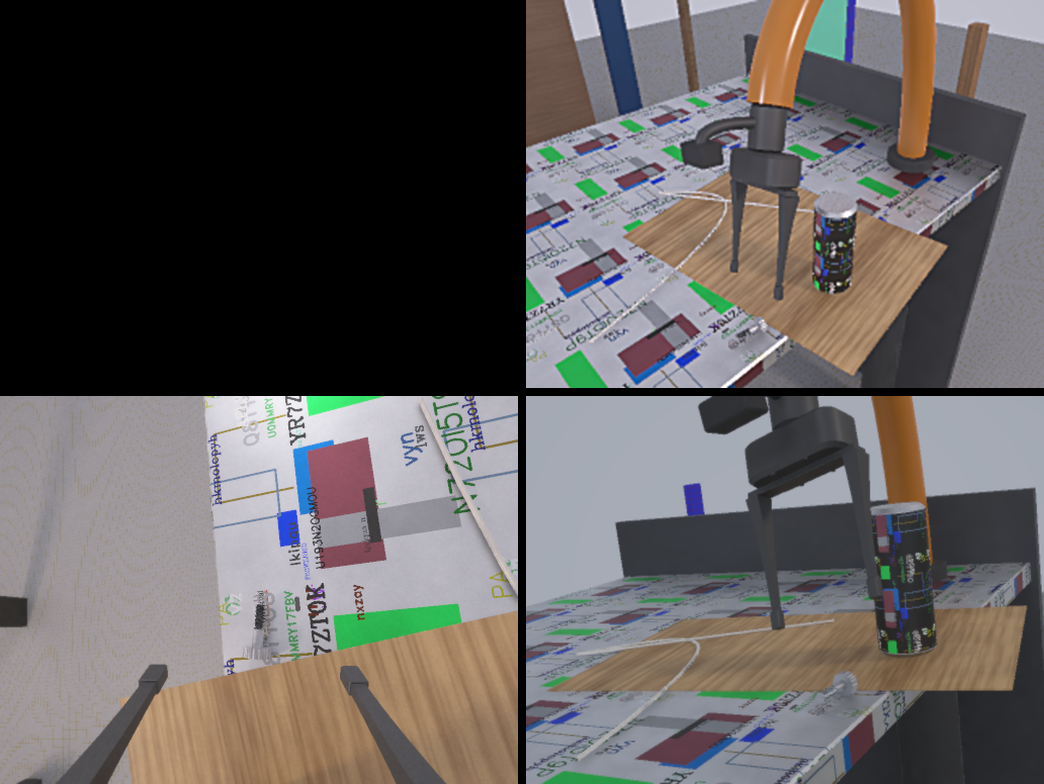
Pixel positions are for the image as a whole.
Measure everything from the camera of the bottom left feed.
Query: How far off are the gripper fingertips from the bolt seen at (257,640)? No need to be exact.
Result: 5 cm.
